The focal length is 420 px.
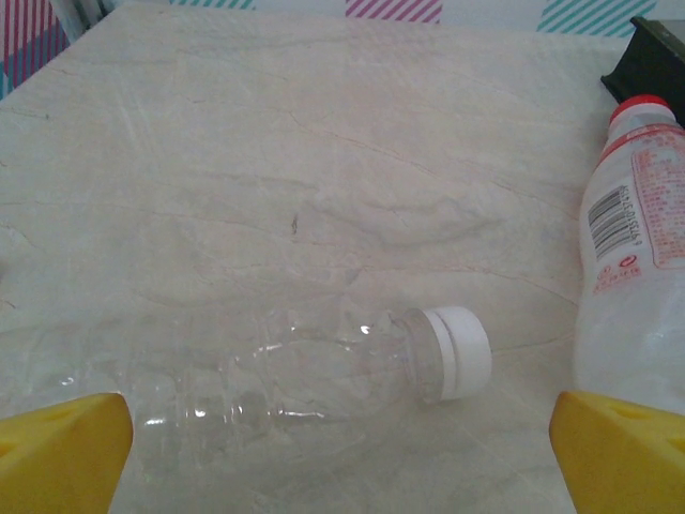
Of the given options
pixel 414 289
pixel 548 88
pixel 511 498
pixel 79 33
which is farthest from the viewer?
pixel 79 33

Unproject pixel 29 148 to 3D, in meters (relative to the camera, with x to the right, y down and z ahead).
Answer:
(-0.185, -0.066, 0.250)

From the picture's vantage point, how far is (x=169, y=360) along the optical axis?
6.46 inches

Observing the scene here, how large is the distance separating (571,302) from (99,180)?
24.8 cm

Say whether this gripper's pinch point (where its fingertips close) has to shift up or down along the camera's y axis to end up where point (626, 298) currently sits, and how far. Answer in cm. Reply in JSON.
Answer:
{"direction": "up", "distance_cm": 2.3}

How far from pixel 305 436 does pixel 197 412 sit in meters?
0.040

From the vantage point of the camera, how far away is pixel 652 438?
2.69 inches

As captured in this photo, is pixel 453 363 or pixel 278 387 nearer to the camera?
pixel 453 363

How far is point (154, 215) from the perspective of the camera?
21.5 centimetres

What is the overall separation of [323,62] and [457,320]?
0.253m

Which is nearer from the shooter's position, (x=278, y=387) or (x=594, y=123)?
(x=278, y=387)

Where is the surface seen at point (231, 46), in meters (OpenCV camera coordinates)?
(-0.085, -0.171, 0.337)

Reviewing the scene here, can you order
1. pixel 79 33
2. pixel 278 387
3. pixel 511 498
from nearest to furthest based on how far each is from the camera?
pixel 511 498 < pixel 278 387 < pixel 79 33

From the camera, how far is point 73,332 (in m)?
0.171

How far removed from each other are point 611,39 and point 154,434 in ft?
1.413

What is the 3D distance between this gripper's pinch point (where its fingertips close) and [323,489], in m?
0.059

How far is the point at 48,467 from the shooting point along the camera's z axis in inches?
2.69

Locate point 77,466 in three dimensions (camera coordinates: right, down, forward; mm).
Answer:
(-47, 38, 76)

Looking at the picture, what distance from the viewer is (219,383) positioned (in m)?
0.158

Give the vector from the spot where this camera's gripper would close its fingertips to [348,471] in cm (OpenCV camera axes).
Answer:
(0.3, 3.6, 4.7)

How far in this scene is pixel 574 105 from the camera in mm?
284

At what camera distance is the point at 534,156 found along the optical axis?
9.77 inches

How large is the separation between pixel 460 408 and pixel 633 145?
0.141m

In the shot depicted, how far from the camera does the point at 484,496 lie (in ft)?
0.443

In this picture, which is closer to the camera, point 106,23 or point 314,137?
point 314,137

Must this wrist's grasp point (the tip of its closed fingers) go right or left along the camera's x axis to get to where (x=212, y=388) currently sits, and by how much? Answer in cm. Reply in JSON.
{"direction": "left", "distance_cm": 4.7}

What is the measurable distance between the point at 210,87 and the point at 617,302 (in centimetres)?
27.8
